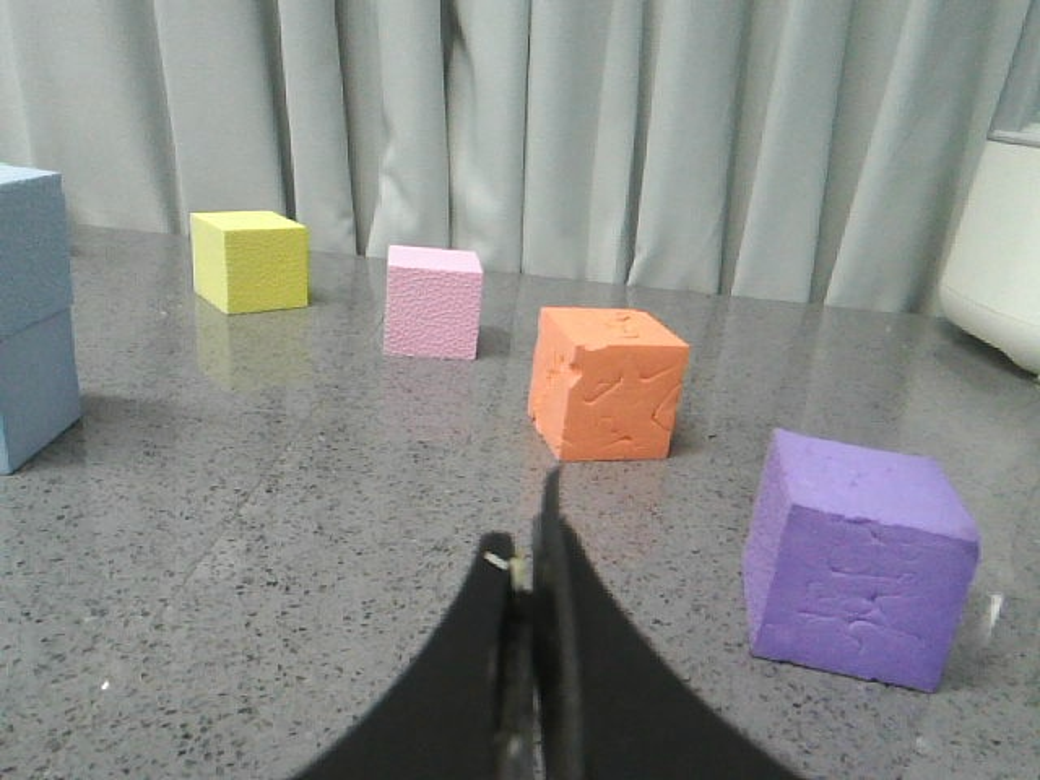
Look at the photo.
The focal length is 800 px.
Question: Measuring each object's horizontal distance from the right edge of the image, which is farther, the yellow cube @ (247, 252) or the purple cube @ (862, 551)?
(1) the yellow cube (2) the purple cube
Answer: 1

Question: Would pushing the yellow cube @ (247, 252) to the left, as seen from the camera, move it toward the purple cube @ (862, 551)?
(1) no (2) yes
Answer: 1

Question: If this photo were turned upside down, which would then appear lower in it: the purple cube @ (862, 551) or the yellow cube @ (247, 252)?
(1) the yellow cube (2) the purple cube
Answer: 1

